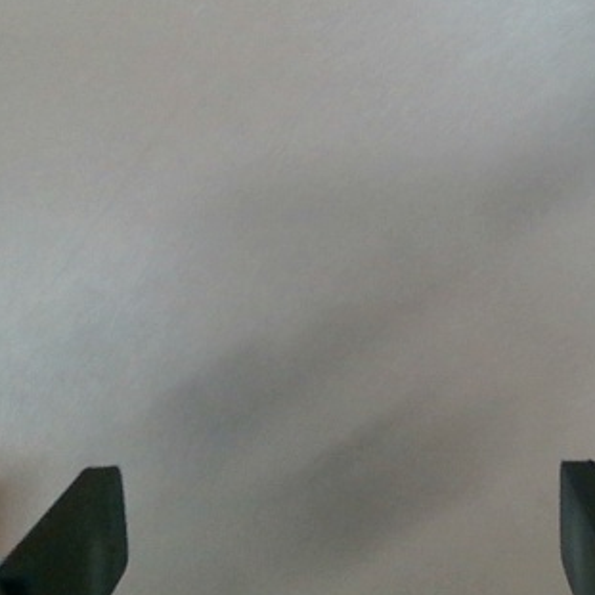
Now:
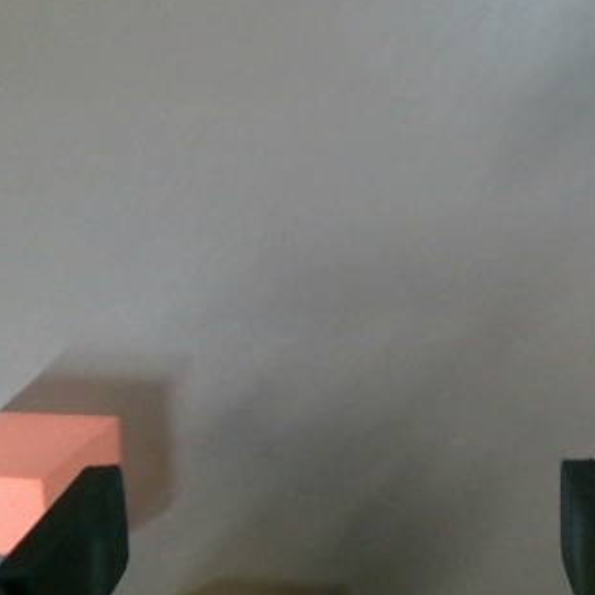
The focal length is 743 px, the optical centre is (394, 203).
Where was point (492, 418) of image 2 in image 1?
[326, 583]
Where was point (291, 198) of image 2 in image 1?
[159, 329]
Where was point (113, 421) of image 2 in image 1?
out of view
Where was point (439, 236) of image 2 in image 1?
[303, 398]
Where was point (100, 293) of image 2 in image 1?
out of view
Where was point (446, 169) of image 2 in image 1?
[322, 333]
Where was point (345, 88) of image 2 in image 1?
[232, 232]
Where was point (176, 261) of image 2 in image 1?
[31, 367]
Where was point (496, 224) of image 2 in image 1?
[363, 398]
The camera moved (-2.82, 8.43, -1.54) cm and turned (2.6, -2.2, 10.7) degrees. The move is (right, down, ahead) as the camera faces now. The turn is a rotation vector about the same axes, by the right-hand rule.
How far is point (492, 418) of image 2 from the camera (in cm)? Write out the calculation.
Match in image 1: (326, 583)
Lens distortion: small
Without the rotation = (326, 583) rotated by (-2.6, 2.2, -10.7) degrees = (430, 630)
Disparity in y = 630 - 418 = 212 px
Pixels from centre = 630 - 203 = 427 px
Depth = (focal length × move down - pixels from centre × move ahead) / disparity = (743 × 8.43 - 427 × (-1.54)) / 212 = (6263.49 - (-657.58)) / 212 = 6921.07 / 212 = 32.6 cm
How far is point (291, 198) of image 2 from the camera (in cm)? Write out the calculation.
Match in image 1: (159, 329)
Lens distortion: small
Without the rotation = (159, 329) rotated by (-2.6, 2.2, -10.7) degrees = (218, 401)
Disparity in y = 401 - 198 = 203 px
Pixels from centre = 401 - 203 = 198 px
Depth = (focal length × move down - pixels from centre × move ahead) / disparity = (743 × 8.43 - 198 × (-1.54)) / 203 = (6263.49 - (-304.92)) / 203 = 6568.41 / 203 = 32.4 cm
